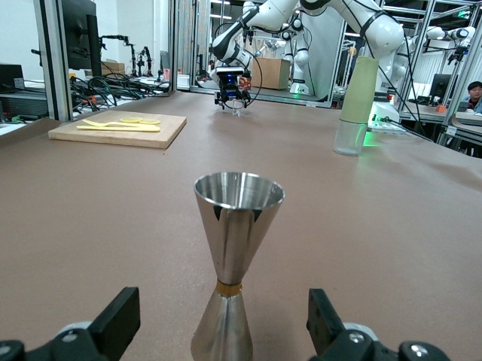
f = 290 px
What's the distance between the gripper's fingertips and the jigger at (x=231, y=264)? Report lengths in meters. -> 0.024 m
